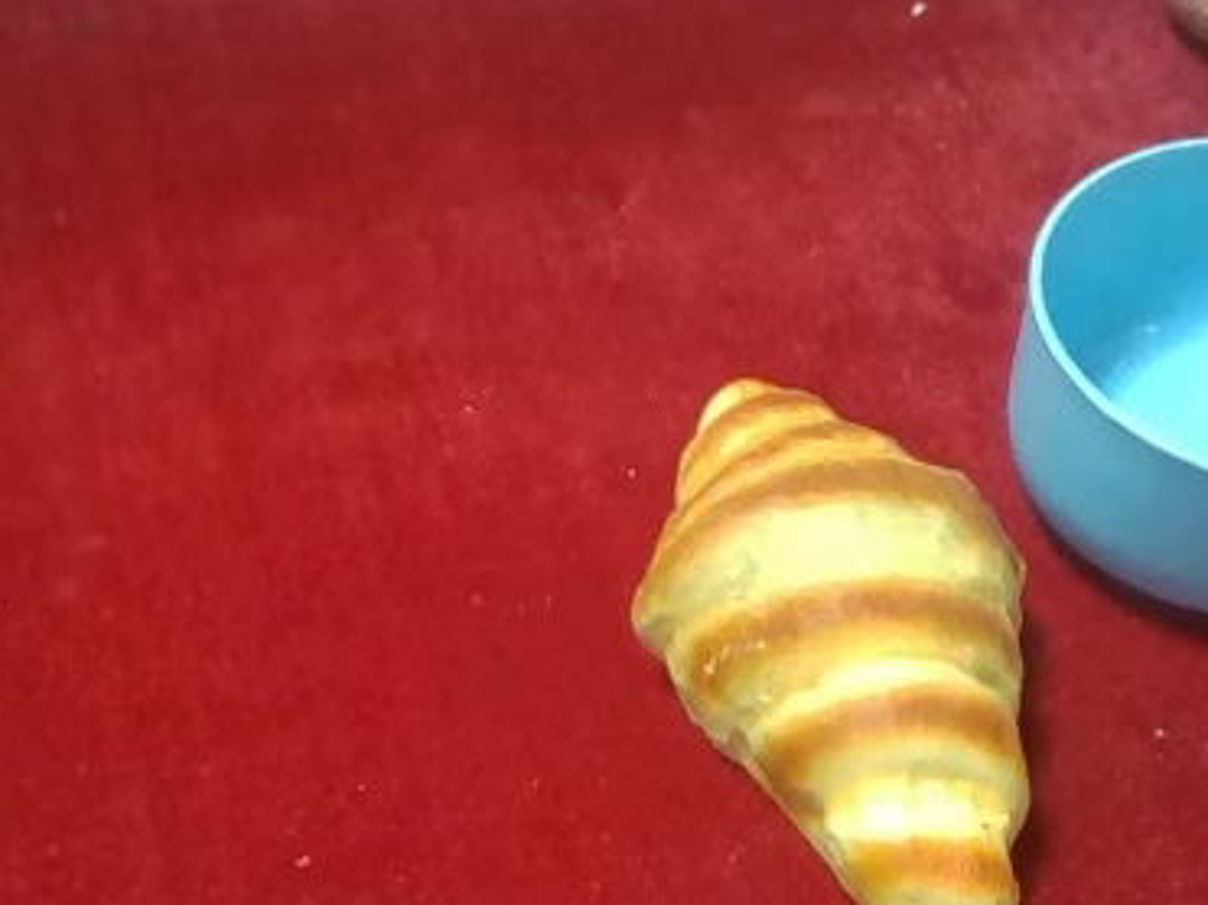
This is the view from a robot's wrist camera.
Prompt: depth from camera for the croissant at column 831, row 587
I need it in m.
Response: 0.381 meters

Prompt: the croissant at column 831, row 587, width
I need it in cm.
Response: 7.0 centimeters

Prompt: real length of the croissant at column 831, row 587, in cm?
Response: 10.8 centimeters

